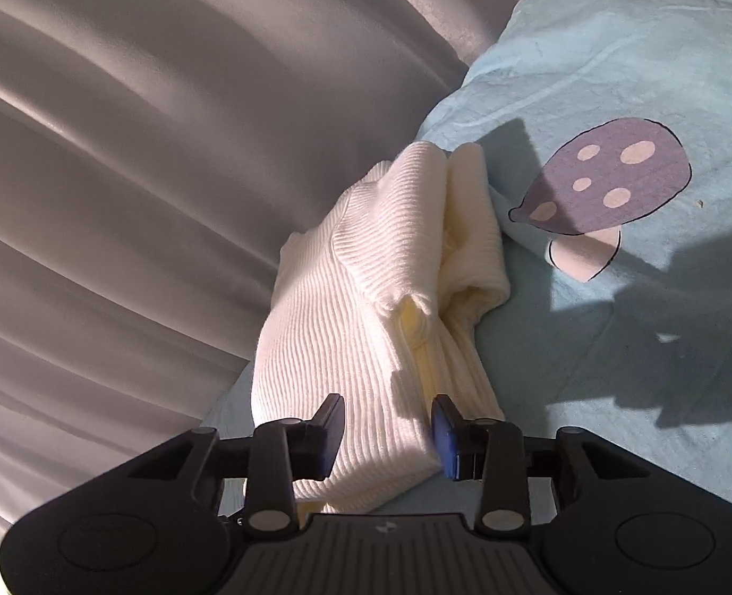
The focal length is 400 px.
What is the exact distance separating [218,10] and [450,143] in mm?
288

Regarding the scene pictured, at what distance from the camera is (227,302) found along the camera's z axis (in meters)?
0.536

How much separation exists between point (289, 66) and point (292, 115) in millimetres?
58

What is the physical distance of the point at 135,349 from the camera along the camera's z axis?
53.1 centimetres

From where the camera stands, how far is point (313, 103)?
1.342 feet

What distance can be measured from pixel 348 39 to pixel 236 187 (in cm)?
21.5

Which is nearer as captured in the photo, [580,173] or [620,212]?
[620,212]

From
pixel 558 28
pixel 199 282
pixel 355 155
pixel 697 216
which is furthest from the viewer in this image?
pixel 199 282

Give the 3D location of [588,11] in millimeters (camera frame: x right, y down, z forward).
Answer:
(147, -198, 187)

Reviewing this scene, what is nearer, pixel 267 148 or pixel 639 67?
pixel 639 67

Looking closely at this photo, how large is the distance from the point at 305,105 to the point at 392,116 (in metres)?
0.103

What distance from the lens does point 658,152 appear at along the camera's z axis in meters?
0.141

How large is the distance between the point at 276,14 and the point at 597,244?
383mm

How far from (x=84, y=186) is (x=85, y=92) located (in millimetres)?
118

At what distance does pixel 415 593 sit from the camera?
0.135ft

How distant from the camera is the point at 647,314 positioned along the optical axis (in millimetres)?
123

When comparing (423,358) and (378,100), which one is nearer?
(423,358)

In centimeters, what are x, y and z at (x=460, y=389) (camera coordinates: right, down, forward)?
(3.8, 3.7, 15.2)

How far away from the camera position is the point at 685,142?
12.8 centimetres

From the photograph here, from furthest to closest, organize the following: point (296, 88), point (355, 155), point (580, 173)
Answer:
point (355, 155), point (296, 88), point (580, 173)

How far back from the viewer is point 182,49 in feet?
1.088

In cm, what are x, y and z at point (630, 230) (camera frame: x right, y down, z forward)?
(11.5, -3.1, 14.4)

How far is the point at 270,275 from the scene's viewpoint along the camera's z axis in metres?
0.533
